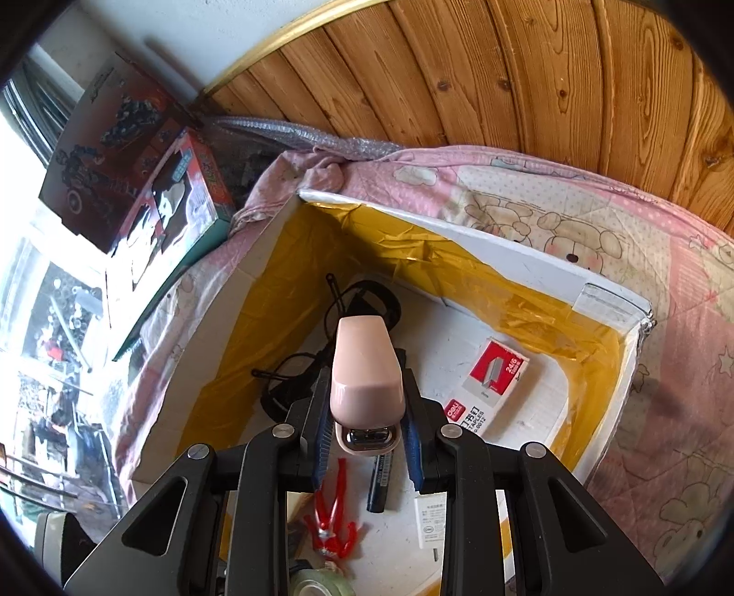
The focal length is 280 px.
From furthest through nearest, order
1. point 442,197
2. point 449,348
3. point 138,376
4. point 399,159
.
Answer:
point 138,376 → point 399,159 → point 442,197 → point 449,348

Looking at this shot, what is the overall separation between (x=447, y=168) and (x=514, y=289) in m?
0.23

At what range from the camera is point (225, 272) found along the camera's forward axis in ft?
1.32

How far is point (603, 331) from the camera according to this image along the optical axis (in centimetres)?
9.2

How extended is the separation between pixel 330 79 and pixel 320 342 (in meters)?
0.33

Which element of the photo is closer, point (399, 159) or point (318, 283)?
point (318, 283)

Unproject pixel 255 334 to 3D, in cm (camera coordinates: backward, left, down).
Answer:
(-21.5, 8.7, 2.4)

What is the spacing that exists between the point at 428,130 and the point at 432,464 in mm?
347

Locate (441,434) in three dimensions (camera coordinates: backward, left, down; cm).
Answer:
(-7.6, -2.3, 3.9)

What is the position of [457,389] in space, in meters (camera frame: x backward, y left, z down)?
(-0.186, -0.066, 0.060)

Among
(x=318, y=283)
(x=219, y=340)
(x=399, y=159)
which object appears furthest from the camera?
(x=399, y=159)

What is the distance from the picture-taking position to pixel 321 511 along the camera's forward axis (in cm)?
18.7

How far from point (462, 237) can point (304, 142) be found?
38.2 cm

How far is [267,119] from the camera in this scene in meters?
0.41

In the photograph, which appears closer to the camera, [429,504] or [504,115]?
[429,504]

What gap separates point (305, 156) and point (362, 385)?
0.41m

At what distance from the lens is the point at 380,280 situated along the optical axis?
9.54 inches

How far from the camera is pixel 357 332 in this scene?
112 millimetres

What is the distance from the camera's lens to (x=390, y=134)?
335 mm

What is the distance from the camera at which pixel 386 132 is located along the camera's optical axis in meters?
0.34

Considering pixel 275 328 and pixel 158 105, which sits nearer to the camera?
pixel 275 328

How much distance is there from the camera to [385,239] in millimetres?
175

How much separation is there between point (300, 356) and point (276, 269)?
0.269ft
